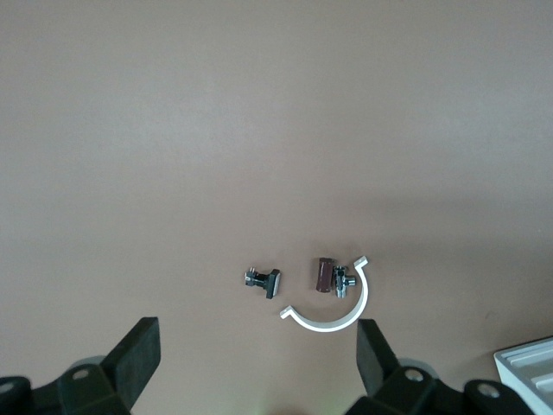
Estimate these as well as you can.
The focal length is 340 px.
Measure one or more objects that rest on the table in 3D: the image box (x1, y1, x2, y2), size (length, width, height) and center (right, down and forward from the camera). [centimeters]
brown cylinder: [316, 258, 334, 292]; [6.1, 2.8, 2.6]; [9.2, 12.5, 63.4] cm
metal connector: [334, 266, 356, 298]; [5.9, 3.9, 1.8]; [13.0, 13.9, 63.8] cm
black metal connector: [245, 267, 281, 299]; [6.7, 4.9, 2.7]; [-2.7, 14.2, 64.3] cm
white curved plastic handle: [280, 256, 368, 332]; [19.5, 9.6, 2.3]; [11.3, 18.4, 64.3] cm

